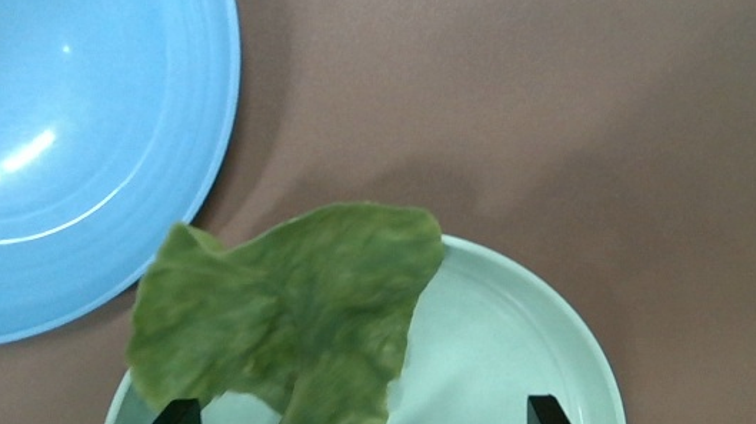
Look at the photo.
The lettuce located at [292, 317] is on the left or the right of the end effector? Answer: Confirmed: left.
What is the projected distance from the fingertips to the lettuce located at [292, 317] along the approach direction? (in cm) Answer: 2.8 cm or so.
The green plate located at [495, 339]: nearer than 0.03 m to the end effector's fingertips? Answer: Nope
